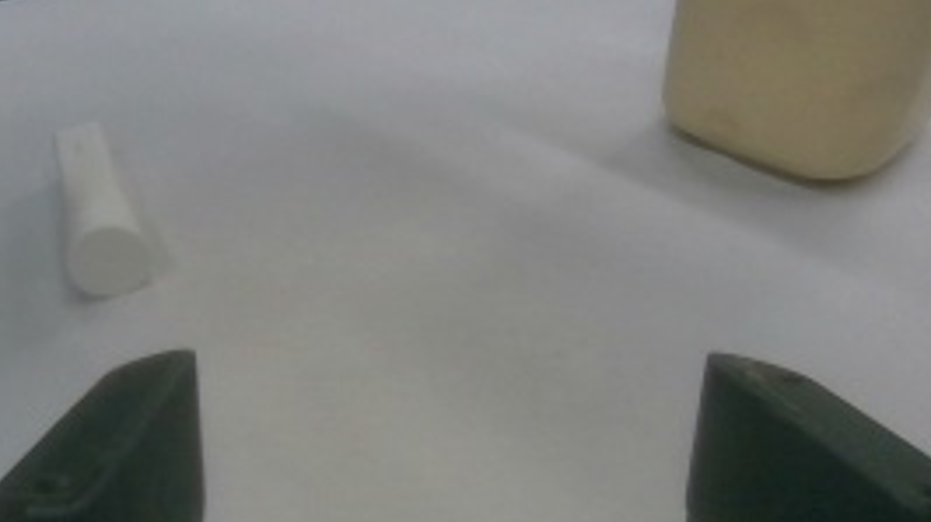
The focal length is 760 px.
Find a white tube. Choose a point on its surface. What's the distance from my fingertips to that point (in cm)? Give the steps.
Where the fingertips would meet: pixel (436, 405), depth ≈ 11.2 cm
White tube: pixel (106, 253), depth ≈ 24.6 cm
Forward = object depth - fingertip depth = 24.6 - 11.2 = 13.4 cm
Right of the fingertips ≈ -9.6 cm
Down from the fingertips ≈ -3.9 cm
Distance = √(forward² + right² + down²) = √(13.4² + (-9.6)² + (-3.9)²) = 16.9 cm
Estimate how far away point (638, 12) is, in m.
0.384
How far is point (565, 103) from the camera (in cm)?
32.5
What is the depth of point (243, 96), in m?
0.349
